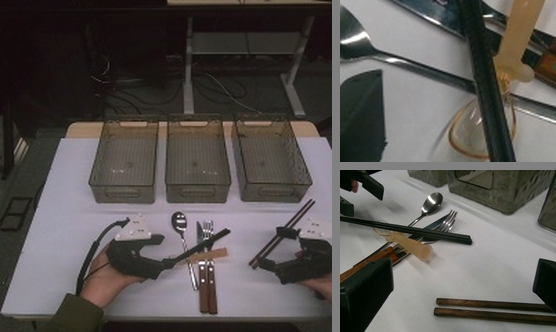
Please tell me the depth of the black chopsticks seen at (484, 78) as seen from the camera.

Around 151 millimeters.

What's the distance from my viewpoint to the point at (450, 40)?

Around 184 millimeters.

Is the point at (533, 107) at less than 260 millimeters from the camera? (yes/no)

Yes.

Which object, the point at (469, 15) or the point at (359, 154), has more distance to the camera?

The point at (469, 15).

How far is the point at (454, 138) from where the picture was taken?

Around 151 millimeters.

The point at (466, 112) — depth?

Around 155 millimeters.

